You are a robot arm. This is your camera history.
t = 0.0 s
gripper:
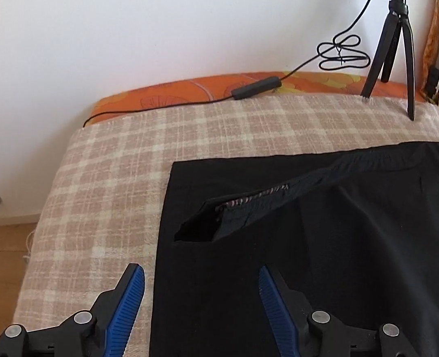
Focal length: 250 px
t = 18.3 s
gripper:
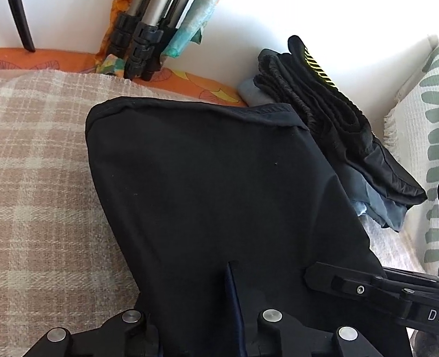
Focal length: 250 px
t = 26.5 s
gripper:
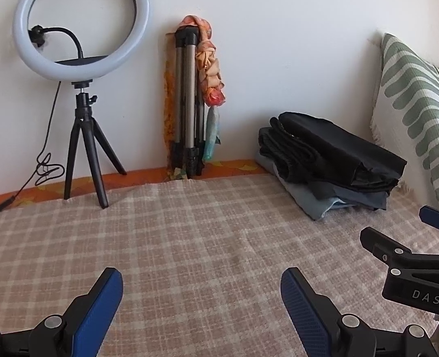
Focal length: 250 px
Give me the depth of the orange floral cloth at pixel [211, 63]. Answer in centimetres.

42.1 cm

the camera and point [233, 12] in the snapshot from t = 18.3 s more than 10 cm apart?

Yep

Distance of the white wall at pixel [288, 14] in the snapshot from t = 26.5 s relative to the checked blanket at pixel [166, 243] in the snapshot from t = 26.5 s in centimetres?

54.5 cm

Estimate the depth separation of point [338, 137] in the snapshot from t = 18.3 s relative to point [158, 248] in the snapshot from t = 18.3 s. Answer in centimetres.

11.6 cm

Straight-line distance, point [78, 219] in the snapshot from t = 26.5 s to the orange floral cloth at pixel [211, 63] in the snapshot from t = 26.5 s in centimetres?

35.9 cm

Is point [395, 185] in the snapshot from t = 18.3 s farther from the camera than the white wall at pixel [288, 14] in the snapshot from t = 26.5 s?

Nope

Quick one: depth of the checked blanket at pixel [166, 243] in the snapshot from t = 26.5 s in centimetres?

34.2 cm

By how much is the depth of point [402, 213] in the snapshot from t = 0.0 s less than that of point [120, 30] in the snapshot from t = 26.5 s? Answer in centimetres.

20.1 cm

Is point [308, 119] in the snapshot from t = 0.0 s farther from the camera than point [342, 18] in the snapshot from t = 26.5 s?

Nope

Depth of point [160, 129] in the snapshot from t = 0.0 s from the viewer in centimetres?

29.5 cm

